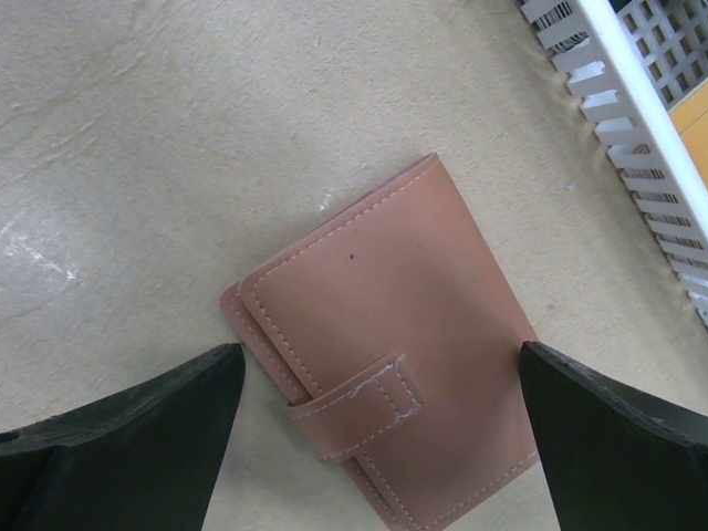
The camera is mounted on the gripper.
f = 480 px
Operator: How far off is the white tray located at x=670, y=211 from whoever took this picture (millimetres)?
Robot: Maybe 147 mm.
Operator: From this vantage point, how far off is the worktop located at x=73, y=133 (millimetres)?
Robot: Approximately 137 mm.
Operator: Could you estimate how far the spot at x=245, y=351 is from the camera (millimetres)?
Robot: Maybe 154 mm.
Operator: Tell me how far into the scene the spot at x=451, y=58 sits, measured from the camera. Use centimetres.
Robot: Estimated at 15.3 cm.
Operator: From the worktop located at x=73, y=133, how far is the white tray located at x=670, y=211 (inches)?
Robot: Somewhere around 7.1 in.
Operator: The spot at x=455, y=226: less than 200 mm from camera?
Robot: yep
